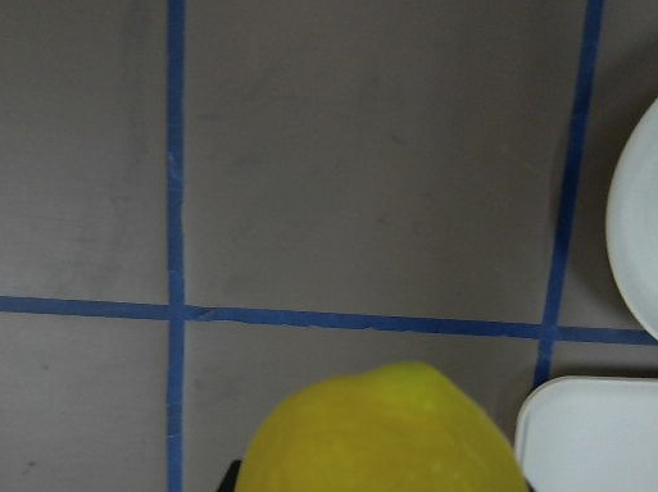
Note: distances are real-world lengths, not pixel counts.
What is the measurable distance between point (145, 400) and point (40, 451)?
80 millimetres

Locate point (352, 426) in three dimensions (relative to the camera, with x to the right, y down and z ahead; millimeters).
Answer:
(5, 38, 124)

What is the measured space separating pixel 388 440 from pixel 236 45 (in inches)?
10.94

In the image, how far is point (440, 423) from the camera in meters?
0.13

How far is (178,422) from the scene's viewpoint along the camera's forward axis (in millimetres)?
387

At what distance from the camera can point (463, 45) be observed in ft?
1.15

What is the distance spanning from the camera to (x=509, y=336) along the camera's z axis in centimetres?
38.5

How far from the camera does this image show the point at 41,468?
1.276 ft

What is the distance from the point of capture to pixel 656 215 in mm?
370

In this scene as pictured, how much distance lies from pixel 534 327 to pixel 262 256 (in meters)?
0.18

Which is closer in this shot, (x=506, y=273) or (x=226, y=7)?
(x=226, y=7)

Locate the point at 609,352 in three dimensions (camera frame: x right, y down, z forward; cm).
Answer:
(18.5, 7.1, 39.1)

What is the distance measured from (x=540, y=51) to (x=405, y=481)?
304mm

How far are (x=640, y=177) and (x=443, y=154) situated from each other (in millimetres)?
120

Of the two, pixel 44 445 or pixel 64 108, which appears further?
pixel 44 445

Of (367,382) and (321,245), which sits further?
(321,245)

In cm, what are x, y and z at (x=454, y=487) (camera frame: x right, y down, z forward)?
(2.5, 4.8, 11.6)

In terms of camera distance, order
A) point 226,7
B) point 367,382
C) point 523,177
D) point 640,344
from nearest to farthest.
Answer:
point 367,382
point 226,7
point 523,177
point 640,344

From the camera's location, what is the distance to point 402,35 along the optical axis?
0.35 metres

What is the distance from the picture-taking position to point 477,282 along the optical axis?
377 millimetres

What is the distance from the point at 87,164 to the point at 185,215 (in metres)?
0.06

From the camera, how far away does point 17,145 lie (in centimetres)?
34.9

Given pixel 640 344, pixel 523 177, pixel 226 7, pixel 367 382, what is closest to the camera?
pixel 367 382
